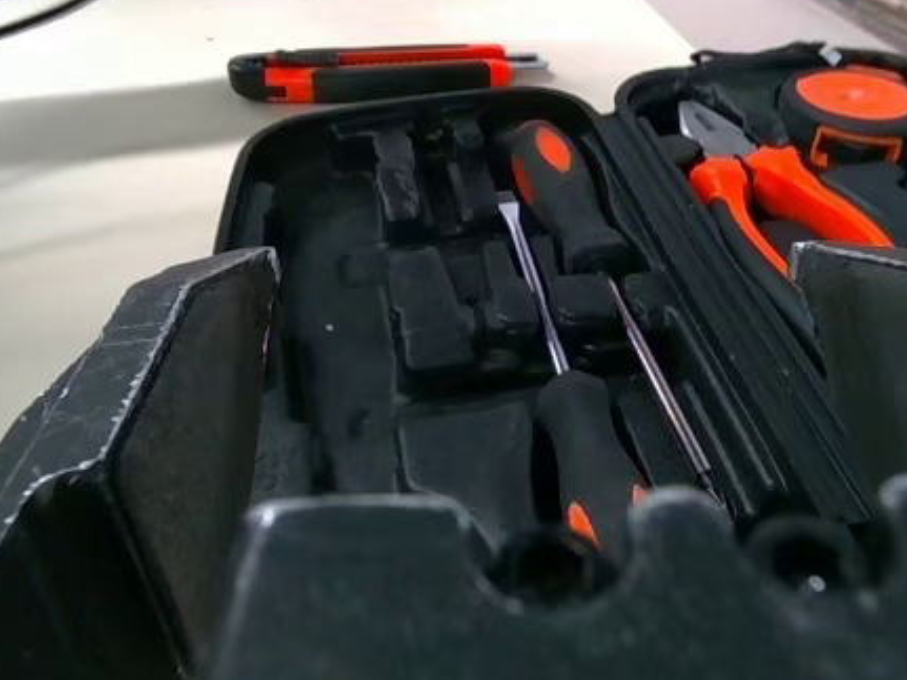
Width-wise, the screwdriver handle at (554,180) comes in at 2.4 centimetres.
